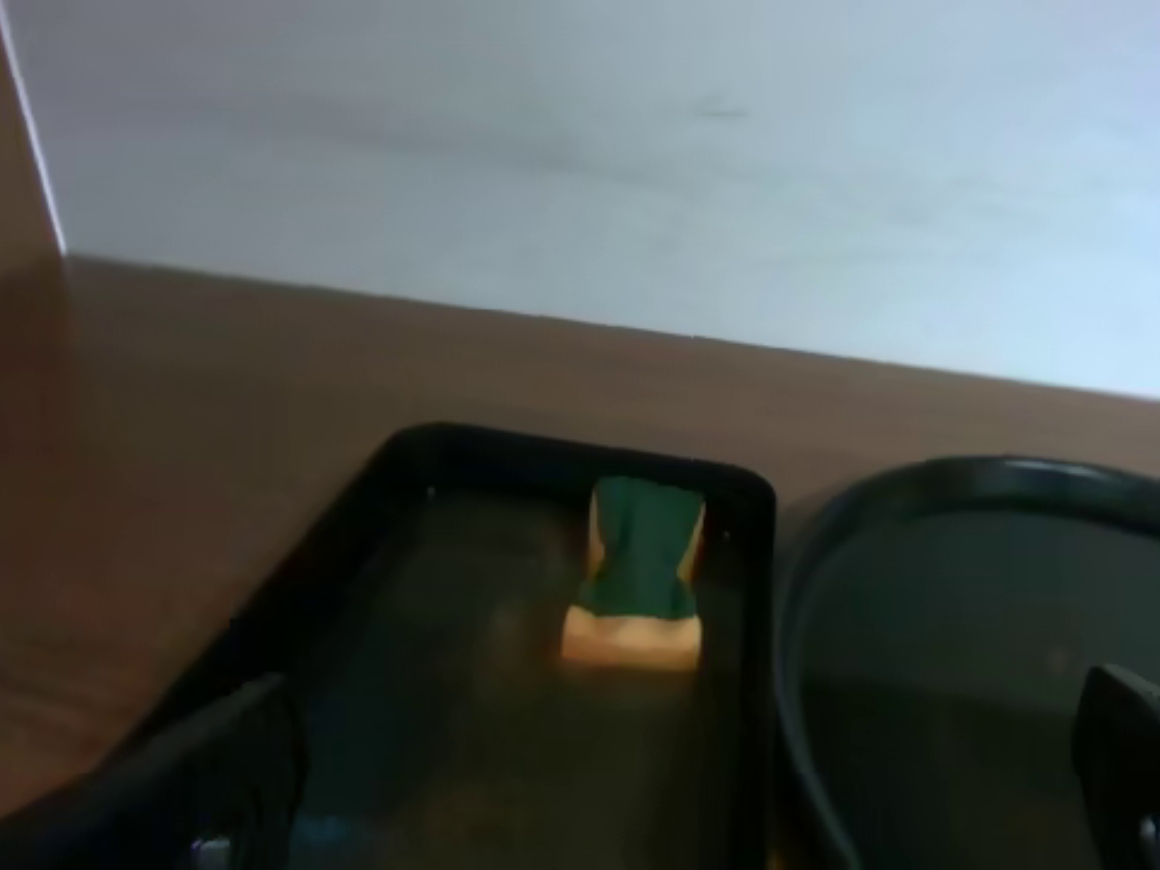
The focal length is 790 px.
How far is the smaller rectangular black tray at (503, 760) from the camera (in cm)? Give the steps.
Real size ≈ 20.2 cm
Edges: (216, 641), (767, 654)
Size in the image = √((767 − 216)² + (654 − 641)²) = 551 px
Distance from the camera = focal length × real size / size in the image = 790 × 20.2 / 551 = 29.0 cm
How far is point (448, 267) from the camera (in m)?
0.63
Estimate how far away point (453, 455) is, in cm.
40.5
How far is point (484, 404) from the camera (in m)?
0.50
